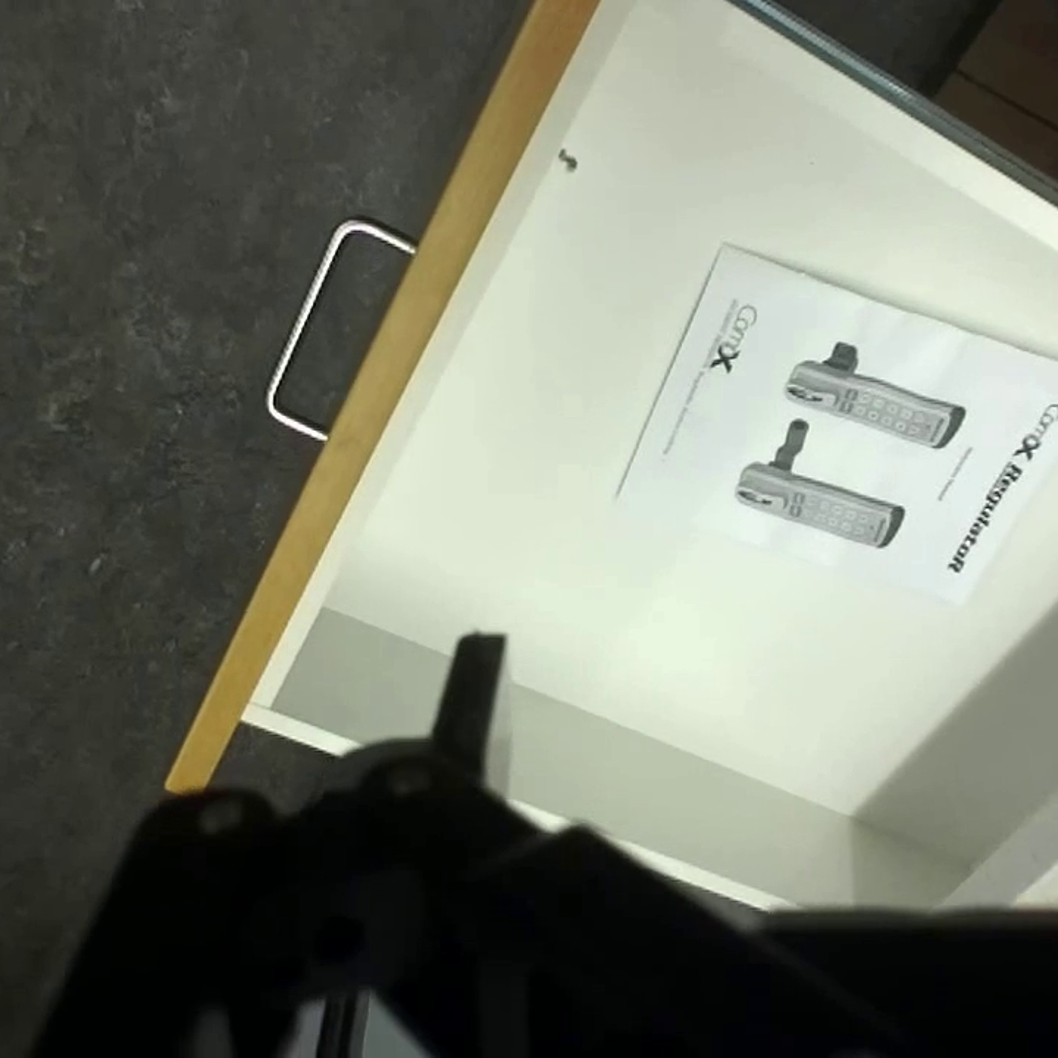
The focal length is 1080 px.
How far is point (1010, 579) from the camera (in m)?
0.570
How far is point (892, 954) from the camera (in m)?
0.092
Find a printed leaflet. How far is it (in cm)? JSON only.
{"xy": [861, 428], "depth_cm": 52.2}
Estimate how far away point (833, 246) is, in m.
0.471
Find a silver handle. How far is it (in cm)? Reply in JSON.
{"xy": [296, 335], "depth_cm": 125.1}
